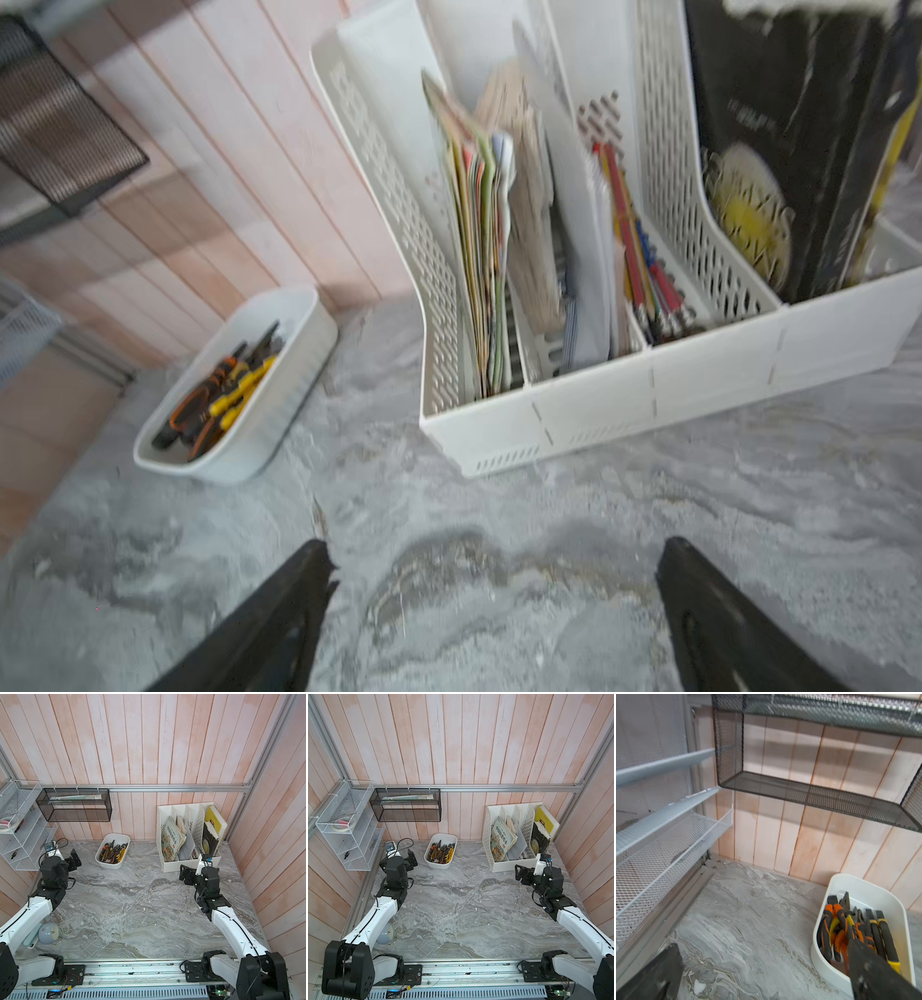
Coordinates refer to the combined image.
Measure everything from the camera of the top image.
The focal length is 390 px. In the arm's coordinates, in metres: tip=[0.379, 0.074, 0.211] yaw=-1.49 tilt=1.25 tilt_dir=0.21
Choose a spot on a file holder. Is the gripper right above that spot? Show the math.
File holder: pixel (595, 415)
Where the gripper would land: (624, 666)
Error right in the picture ≈ 0.015 m, after correcting for the viewing angle (in raw pixels, the point is left of the landing spot)
Error up in the picture ≈ 0.130 m
Picture right, in the arm's axes = (cos(yaw), sin(yaw)) = (cos(-1.49), sin(-1.49)) = (0.081, -0.997)
Picture up, in the arm's axes = (-sin(yaw), cos(yaw)) = (0.997, 0.081)
Move = error right * picture right + error up * picture up = 0.015 * (0.081, -0.997) + 0.130 * (0.997, 0.081) = (0.131, -0.004) m
Goal = tip + move = (0.379, 0.074) + (0.131, -0.004) = (0.510, 0.070) m
Length of the move = sqrt(0.131^2 + (-0.004)^2) = 0.131 m
Lined up (within 0.02 m)? 0.131 >= 0.02, so no
